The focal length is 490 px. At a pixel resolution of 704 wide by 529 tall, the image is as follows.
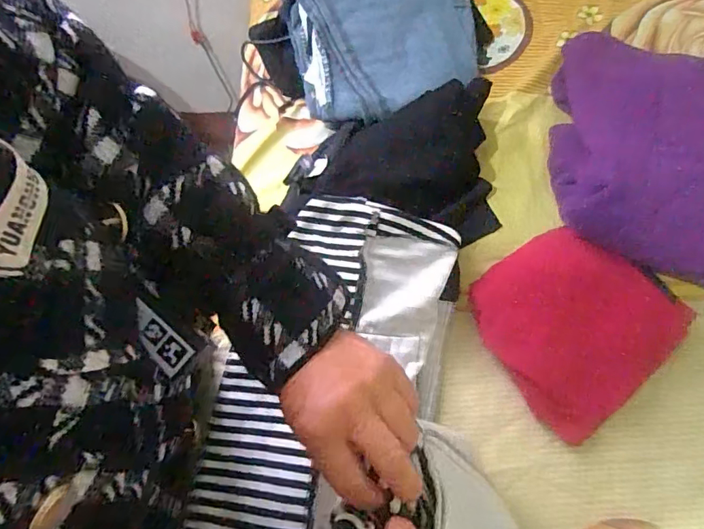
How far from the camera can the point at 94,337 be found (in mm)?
222

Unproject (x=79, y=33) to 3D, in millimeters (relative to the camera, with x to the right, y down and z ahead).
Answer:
(-145, -126, 278)

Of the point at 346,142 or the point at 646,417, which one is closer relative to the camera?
the point at 646,417

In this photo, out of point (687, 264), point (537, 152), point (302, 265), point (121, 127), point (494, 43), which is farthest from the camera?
point (494, 43)

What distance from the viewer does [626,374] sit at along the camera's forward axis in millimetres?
472

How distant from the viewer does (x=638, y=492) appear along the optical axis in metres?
0.476

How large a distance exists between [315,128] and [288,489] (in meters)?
0.419

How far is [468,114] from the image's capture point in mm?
555

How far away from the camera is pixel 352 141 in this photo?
0.595 m

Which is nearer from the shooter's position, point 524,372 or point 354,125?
point 524,372

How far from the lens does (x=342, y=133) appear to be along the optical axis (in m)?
0.608

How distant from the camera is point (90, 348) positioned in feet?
0.723

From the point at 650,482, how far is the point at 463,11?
594mm

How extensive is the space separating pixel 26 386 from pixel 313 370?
134 mm

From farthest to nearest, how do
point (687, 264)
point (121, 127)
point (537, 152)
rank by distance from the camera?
point (537, 152)
point (687, 264)
point (121, 127)

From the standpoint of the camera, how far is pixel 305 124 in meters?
0.650

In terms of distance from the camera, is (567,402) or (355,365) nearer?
(355,365)

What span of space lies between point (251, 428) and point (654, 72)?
0.631m

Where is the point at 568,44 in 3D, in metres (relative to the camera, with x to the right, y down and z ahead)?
(0.309, -0.314, 0.644)

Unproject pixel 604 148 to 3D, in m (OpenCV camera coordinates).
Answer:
(0.297, -0.136, 0.535)

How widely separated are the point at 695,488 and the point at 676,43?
0.601m

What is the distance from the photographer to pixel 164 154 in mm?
296

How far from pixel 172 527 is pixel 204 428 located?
0.275 ft
